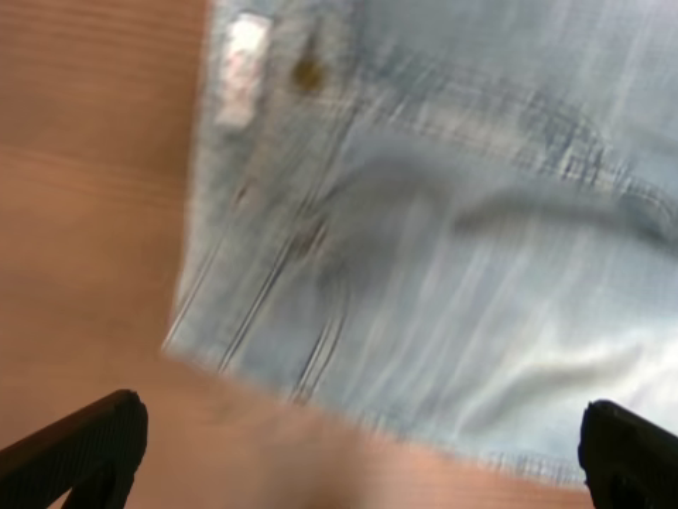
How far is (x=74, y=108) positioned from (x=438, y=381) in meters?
0.278

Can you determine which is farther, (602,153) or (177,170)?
(177,170)

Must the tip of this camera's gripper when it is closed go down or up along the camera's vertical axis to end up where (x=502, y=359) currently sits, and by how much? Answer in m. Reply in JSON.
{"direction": "down", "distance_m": 0.034}

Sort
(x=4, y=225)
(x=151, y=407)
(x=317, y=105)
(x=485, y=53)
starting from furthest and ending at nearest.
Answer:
(x=151, y=407)
(x=4, y=225)
(x=317, y=105)
(x=485, y=53)

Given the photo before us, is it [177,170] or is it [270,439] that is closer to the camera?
[177,170]

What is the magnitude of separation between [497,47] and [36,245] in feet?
1.003

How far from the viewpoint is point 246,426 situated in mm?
343

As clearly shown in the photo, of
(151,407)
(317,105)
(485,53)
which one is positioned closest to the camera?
(485,53)

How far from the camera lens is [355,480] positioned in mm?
348

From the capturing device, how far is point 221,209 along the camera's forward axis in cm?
28.1

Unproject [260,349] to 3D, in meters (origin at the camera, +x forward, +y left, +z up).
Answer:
(0.315, 0.053, -0.065)

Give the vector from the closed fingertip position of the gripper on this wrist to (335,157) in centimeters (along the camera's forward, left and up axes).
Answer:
(16.4, 0.6, 8.8)

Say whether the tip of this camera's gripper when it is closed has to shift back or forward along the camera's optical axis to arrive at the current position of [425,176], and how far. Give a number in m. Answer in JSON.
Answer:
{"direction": "forward", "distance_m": 0.160}

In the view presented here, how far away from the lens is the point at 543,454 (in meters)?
0.315

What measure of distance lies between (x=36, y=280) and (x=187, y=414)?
5.49 inches

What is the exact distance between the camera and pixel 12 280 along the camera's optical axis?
322 millimetres

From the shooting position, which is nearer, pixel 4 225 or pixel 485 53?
pixel 485 53

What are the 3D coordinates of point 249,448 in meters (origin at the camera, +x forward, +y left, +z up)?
(0.351, 0.068, -0.147)

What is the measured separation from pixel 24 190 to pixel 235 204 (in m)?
0.135

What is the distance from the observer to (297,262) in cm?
28.6

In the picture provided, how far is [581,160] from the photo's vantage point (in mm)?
240

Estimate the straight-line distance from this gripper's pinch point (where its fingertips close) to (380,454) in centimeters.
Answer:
26.7

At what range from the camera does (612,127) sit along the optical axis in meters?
0.231

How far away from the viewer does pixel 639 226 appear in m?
0.248

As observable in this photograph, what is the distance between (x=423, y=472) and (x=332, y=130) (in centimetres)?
25.4

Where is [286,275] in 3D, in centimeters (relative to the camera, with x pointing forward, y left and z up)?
(29.1, 3.3, -1.3)

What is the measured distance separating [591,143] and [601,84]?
3.0 centimetres
